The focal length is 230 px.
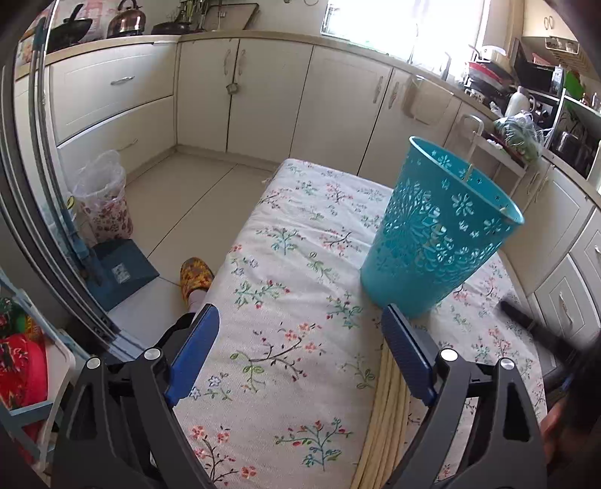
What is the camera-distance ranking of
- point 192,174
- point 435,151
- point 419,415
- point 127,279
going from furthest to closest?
point 192,174, point 127,279, point 435,151, point 419,415

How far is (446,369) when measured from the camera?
60mm

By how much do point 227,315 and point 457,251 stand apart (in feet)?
0.646

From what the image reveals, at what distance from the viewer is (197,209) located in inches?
37.11

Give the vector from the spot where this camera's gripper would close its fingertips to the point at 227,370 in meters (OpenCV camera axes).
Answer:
(-0.055, 0.062, 0.023)

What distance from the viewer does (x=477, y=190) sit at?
7.70 inches

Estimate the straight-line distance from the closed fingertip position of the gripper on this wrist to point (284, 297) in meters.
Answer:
0.090

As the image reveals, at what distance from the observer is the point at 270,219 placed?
0.965 feet

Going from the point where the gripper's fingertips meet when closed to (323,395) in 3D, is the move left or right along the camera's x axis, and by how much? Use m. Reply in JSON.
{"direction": "right", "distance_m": 0.020}

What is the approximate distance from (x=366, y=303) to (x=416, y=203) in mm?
120

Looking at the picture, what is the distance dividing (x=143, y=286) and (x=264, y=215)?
59.5 cm

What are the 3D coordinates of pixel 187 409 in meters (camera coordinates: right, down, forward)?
(-0.081, 0.119, 0.121)

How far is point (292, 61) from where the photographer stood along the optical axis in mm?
820

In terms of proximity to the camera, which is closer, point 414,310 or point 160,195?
point 414,310

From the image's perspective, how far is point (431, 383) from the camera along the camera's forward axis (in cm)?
5.9

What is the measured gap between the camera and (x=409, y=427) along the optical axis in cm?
13.7

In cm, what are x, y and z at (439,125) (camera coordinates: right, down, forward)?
(67.6, -57.0, 85.2)

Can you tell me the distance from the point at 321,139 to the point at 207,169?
0.647 m

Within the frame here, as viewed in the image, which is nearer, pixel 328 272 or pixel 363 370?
pixel 363 370

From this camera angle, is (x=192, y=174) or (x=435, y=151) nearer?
(x=435, y=151)

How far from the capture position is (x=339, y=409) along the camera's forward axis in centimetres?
14.7

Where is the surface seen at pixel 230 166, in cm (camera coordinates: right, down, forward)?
(-39.4, -44.8, 124.3)

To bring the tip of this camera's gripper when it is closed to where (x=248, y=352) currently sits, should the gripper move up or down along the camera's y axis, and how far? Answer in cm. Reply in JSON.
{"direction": "down", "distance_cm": 5.3}

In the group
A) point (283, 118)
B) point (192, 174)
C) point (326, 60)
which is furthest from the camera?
point (192, 174)

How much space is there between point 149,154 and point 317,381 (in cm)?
134.7

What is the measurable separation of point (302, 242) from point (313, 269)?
0.134 feet

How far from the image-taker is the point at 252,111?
102.9 centimetres
